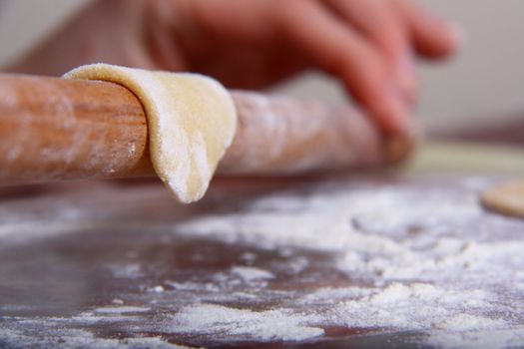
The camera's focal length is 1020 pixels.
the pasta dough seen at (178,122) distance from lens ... 0.318 meters
